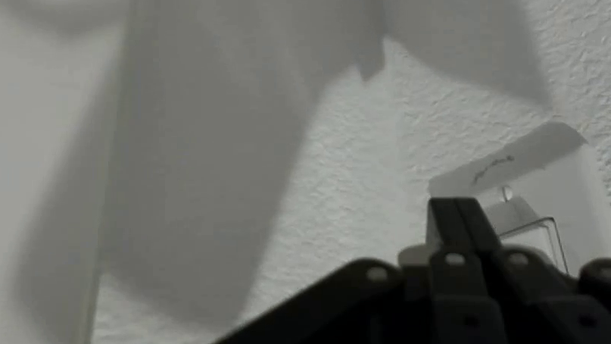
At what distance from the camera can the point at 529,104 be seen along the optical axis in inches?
8.66

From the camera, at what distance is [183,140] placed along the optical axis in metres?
0.195

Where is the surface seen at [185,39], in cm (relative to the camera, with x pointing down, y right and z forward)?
(-4.9, -4.4, 21.1)

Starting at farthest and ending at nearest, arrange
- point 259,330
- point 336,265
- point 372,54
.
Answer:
1. point 372,54
2. point 336,265
3. point 259,330

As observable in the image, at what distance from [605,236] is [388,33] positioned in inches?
6.52

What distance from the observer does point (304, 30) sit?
0.857 feet

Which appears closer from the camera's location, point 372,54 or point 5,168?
point 5,168

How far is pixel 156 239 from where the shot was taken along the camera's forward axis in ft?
0.575

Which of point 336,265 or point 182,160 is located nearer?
point 182,160

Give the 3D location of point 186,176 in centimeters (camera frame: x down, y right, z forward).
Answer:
(0.2, -4.0, 19.1)

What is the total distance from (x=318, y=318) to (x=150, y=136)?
105 mm

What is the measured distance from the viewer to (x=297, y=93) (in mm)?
243

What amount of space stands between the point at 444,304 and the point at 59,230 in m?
0.107

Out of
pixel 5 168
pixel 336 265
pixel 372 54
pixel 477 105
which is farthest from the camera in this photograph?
pixel 372 54

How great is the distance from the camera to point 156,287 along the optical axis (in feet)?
0.557

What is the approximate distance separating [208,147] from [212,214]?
25 mm

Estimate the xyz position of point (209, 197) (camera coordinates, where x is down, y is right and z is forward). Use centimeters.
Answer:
(0.9, -3.3, 19.4)

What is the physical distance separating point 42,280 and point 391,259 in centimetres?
13.7

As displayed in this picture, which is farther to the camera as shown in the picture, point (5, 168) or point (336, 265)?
point (336, 265)

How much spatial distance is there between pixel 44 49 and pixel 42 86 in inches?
0.50

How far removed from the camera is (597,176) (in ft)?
0.618

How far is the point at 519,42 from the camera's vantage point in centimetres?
23.3

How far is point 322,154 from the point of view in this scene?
23.8 centimetres
